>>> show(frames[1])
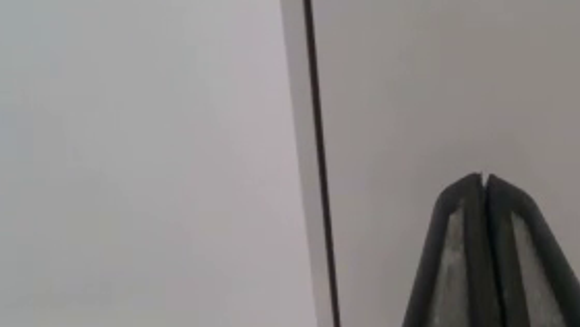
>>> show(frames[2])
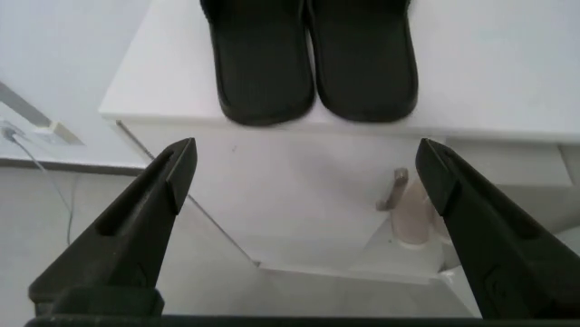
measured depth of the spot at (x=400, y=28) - 27.2 cm
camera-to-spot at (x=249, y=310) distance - 80.4 cm
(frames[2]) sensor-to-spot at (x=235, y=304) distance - 80.8 cm
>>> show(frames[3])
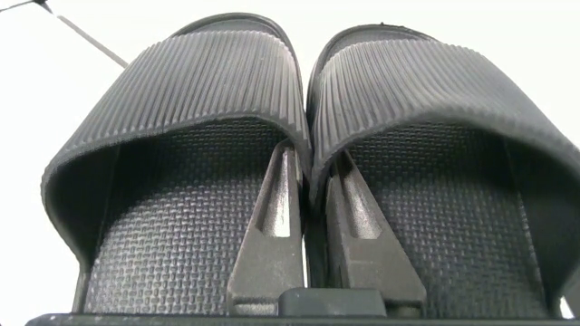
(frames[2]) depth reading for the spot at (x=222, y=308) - 81.0 cm
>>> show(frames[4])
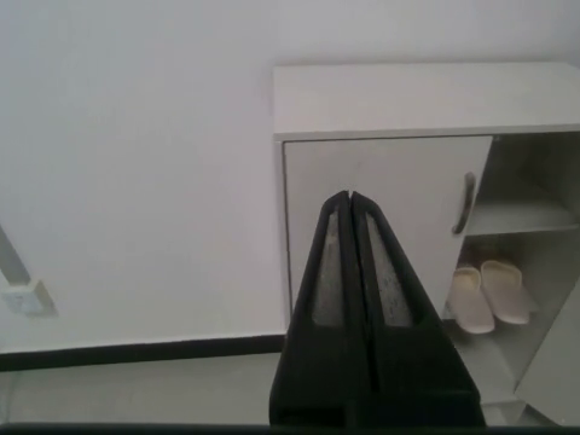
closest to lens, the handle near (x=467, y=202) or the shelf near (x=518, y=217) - the handle
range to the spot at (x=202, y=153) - 65.4 cm
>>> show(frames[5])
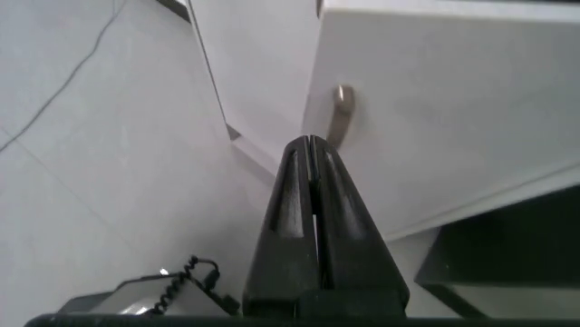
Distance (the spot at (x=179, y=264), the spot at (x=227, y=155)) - 31.3 cm
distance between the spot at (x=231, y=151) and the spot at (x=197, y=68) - 30.9 cm
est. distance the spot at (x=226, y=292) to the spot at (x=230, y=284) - 2.3 cm
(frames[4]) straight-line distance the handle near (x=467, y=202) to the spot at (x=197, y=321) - 65.1 cm
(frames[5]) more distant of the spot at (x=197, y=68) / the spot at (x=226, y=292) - the spot at (x=197, y=68)
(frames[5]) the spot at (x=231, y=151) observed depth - 83.3 cm
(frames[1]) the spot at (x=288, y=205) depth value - 59.2 cm
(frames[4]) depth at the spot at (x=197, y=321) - 88.2 cm
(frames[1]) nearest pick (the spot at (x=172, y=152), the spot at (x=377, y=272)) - the spot at (x=377, y=272)
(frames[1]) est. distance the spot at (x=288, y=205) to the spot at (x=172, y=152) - 10.2 cm
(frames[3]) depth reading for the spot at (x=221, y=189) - 15.5 cm
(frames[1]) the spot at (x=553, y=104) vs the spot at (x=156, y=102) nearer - the spot at (x=553, y=104)
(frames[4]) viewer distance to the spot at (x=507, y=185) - 64.0 cm
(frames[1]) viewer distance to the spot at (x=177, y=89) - 54.9 cm
